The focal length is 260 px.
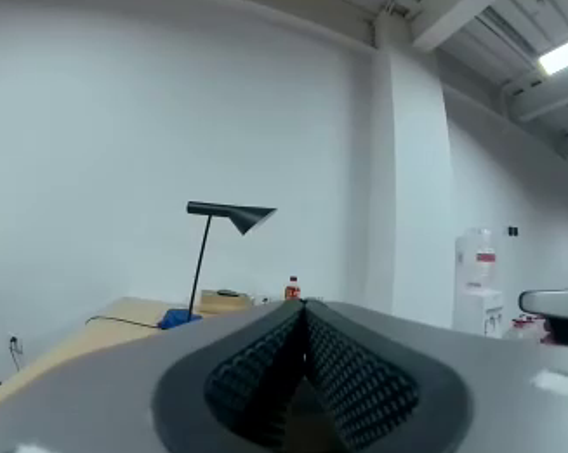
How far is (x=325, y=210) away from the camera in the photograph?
156.0 centimetres

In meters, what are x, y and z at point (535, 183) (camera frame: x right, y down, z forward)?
(3.157, -0.381, 2.434)

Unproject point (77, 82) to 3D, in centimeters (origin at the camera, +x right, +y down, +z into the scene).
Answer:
(-118.0, -73.8, 109.6)

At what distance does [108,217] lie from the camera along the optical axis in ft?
3.91

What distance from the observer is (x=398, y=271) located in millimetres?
1400

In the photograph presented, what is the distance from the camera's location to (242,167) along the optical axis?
1405 mm

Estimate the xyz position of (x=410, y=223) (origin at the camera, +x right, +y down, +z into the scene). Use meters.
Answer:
(0.744, -0.001, 1.445)

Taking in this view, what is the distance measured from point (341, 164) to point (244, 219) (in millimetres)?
953

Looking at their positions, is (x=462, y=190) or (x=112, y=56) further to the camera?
(x=462, y=190)

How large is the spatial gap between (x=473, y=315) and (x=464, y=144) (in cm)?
146.4

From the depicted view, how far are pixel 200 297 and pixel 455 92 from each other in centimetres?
260.6

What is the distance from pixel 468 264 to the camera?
174.6 cm

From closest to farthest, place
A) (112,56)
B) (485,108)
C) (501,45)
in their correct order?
1. (112,56)
2. (501,45)
3. (485,108)

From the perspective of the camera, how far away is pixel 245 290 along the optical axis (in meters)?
1.41

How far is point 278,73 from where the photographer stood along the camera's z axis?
146.7cm

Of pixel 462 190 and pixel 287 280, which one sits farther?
pixel 462 190

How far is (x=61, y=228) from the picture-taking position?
1113 millimetres

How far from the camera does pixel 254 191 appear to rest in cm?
142.5

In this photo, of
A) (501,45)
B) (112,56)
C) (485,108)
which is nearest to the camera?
(112,56)

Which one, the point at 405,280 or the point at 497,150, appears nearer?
the point at 405,280

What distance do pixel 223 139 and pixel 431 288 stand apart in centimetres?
152.6

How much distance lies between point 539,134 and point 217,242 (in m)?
4.25

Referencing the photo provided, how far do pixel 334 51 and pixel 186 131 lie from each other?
123.2 cm
